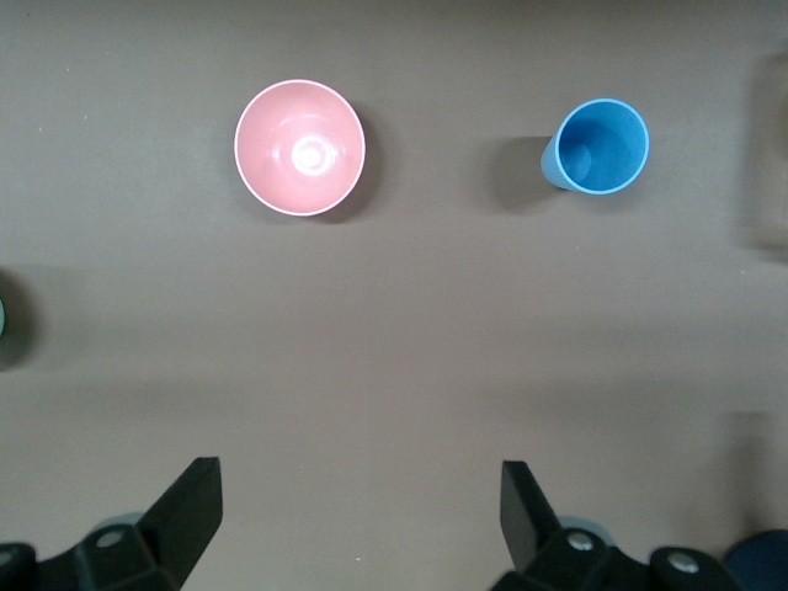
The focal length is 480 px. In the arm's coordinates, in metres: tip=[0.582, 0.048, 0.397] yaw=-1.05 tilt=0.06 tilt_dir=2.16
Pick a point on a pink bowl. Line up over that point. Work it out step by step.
Pink bowl: pixel (299, 134)
Going straight down, the gripper lands at: (404, 307)
Gap right in the image: about -0.112 m
Gap up in the image: about 0.196 m
Image right, in the arm's axes = (cos(yaw), sin(yaw)) = (cos(-1.05), sin(-1.05)) = (0.498, -0.867)
Image up, in the arm's axes = (-sin(yaw), cos(yaw)) = (0.867, 0.498)
Move = gap right * image right + gap up * image up = -0.112 * (0.498, -0.867) + 0.196 * (0.867, 0.498) = (0.114, 0.195) m
New position = tip + move = (0.582, 0.048) + (0.114, 0.195) = (0.696, 0.243) m
Distance to move = sqrt(0.114^2 + 0.195^2) = 0.226 m
Lined up to begin with (within 0.02 m)? 0.226 >= 0.02, so no
